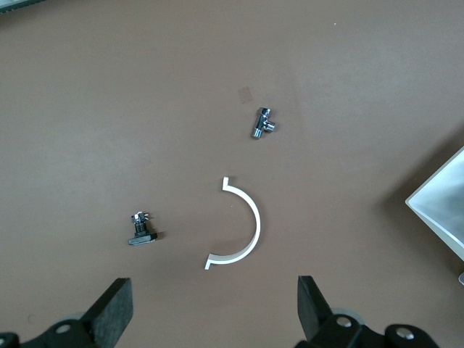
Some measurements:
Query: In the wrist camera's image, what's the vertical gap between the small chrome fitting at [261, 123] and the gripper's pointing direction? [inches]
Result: up by 5.2
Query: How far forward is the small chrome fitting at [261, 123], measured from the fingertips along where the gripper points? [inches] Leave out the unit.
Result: 15.4
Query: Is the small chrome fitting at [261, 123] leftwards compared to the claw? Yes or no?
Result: no
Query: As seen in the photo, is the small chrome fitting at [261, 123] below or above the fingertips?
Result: above
